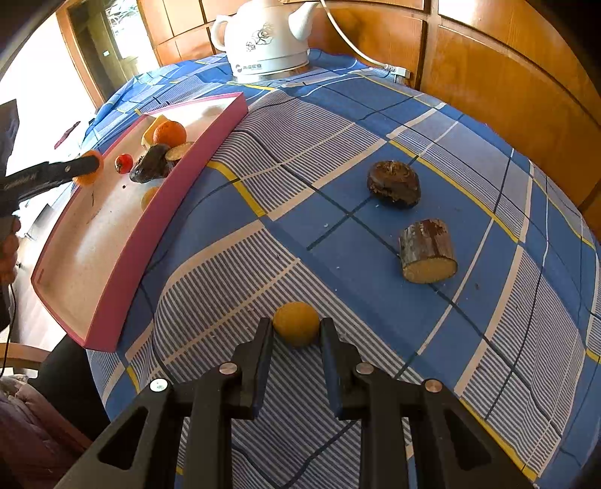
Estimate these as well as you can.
- depth of point column 266, row 147
(Unit: mm)
- 198 millimeters
- depth of point column 106, row 245
(Unit: mm)
- 167 millimeters
- depth of point column 335, row 300
(Unit: mm)
- 134 millimeters
- depth of point column 255, row 400
(Unit: mm)
- 68 millimeters
